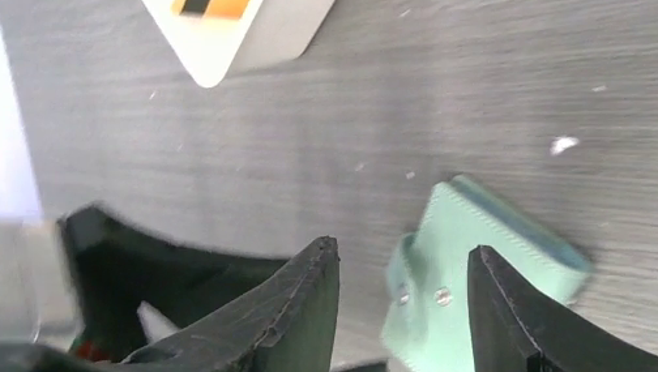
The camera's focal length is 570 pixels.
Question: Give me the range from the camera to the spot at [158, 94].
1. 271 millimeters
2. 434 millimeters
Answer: 2

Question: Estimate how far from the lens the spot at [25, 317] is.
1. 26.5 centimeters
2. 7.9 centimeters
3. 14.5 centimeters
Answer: 3

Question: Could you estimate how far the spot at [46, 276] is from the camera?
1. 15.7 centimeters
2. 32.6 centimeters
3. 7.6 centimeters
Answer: 1

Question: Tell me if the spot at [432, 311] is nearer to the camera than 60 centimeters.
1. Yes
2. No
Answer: 1

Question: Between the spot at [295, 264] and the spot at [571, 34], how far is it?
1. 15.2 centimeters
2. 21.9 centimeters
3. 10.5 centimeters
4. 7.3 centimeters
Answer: 1

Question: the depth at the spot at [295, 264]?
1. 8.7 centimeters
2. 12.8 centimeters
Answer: 2

